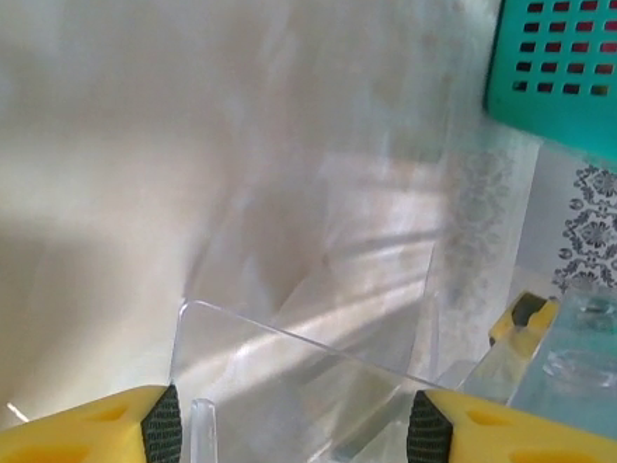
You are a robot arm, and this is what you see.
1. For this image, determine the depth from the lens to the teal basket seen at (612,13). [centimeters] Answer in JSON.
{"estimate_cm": 27.2}
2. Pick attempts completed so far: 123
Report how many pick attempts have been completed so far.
123 pick attempts
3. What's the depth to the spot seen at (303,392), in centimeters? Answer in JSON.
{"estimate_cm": 19.0}
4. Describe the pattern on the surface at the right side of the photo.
It has a dark, ornate floral pattern on a pale background.
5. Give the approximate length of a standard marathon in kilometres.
A standard marathon is about 42.2 kilometres long.
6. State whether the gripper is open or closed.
The gripper is open, with a wide gap between its fingers.
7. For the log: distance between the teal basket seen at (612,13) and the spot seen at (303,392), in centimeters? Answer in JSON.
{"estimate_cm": 23.8}
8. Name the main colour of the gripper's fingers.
The gripper's fingers are mainly yellow.
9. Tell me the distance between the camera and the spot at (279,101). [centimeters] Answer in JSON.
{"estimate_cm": 13.8}
